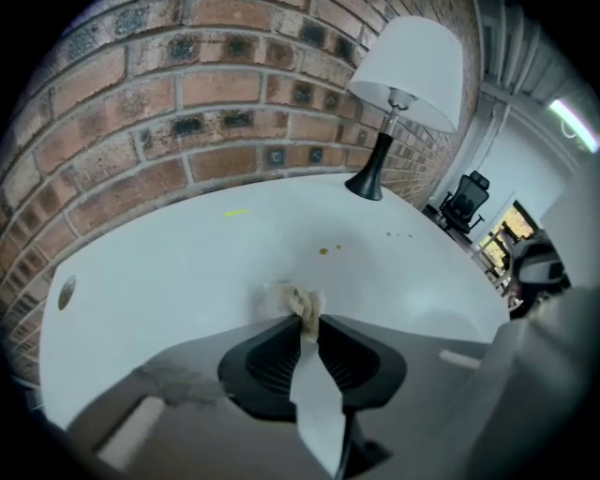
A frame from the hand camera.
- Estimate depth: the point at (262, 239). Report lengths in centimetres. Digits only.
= 16.4
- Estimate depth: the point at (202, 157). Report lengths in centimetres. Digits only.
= 17.3
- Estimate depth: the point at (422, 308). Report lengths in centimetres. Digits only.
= 13.3
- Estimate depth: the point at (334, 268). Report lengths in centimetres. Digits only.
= 15.3
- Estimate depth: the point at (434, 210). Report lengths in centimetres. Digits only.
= 222.4
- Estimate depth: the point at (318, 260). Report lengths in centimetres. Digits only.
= 15.7
